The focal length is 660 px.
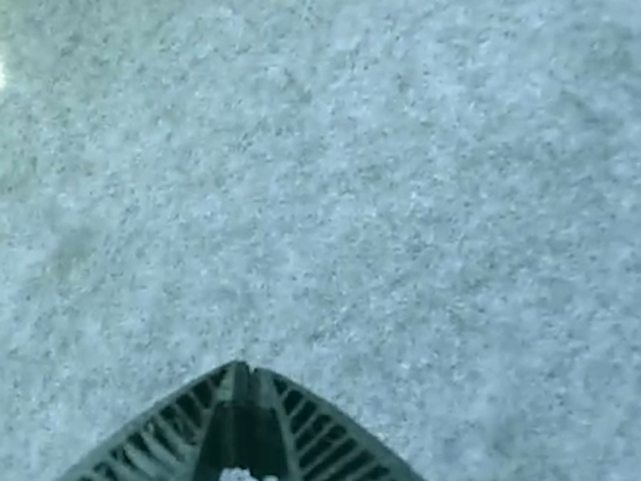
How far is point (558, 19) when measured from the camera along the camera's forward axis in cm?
20.1

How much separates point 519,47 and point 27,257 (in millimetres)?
168

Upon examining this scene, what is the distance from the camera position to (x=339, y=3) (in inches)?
8.98

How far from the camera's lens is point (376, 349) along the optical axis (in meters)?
0.17

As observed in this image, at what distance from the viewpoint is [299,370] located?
0.570 feet

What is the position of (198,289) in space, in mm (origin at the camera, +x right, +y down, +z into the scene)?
(-36, 14, 192)

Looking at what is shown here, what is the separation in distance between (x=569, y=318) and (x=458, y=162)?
0.05 m

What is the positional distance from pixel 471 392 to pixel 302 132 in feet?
0.31

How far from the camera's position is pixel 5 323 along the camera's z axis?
205mm

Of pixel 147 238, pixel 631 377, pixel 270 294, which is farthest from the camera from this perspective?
pixel 147 238

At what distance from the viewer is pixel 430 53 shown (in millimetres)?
208

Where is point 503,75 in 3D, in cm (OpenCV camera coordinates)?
(5.3, -4.8, 19.7)

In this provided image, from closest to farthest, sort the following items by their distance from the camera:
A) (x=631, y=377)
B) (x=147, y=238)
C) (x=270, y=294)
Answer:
(x=631, y=377) → (x=270, y=294) → (x=147, y=238)

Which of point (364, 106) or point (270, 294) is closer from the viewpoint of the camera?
point (270, 294)

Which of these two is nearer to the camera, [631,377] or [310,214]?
[631,377]

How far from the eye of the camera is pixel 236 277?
0.626ft

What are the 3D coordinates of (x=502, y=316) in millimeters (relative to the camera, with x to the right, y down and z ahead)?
(45, 19, 167)

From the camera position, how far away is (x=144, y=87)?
0.23 m

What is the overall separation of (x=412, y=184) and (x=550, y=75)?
0.164 ft

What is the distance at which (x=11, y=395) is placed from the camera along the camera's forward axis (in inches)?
7.61

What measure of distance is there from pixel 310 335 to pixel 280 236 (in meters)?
0.03

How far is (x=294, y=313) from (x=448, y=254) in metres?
0.04

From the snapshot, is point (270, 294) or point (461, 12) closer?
point (270, 294)
